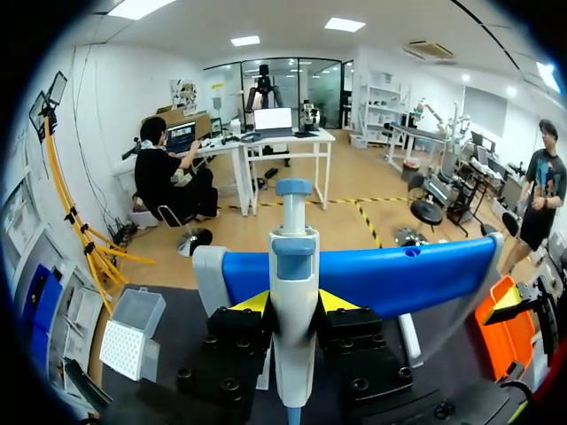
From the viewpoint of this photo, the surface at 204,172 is 1.40 metres away.
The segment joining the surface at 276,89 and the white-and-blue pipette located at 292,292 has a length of 2.99 metres.
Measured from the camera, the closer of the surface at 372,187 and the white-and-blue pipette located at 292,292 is the white-and-blue pipette located at 292,292.
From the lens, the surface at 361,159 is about 3.06 metres away.
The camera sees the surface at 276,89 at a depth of 2.29 metres.
